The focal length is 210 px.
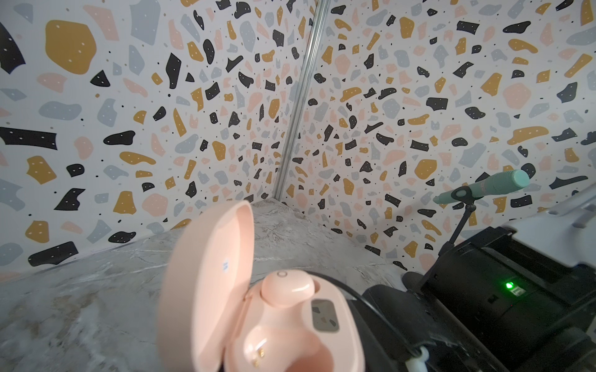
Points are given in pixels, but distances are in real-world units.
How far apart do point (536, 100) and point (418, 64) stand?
0.982 ft

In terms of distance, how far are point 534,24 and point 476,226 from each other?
1.626 ft

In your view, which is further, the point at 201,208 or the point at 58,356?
the point at 201,208

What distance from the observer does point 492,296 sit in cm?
14.2

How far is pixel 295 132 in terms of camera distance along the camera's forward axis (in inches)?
33.05

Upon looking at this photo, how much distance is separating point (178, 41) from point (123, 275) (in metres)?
0.43

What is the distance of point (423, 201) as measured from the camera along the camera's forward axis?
26.69 inches

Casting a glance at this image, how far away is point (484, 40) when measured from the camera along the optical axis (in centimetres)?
55.7

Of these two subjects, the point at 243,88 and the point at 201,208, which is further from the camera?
the point at 201,208

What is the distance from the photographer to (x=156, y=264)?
41.6 cm

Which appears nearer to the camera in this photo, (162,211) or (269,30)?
(162,211)

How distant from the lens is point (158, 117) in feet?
1.40

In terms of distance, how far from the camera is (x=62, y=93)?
30.6 cm

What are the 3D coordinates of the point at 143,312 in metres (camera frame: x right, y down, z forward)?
(-0.239, 0.172, 0.329)

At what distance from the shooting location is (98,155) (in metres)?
0.37

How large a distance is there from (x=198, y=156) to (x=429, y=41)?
2.399 feet

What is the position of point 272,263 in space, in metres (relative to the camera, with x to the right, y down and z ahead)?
(-0.055, 0.156, 0.515)
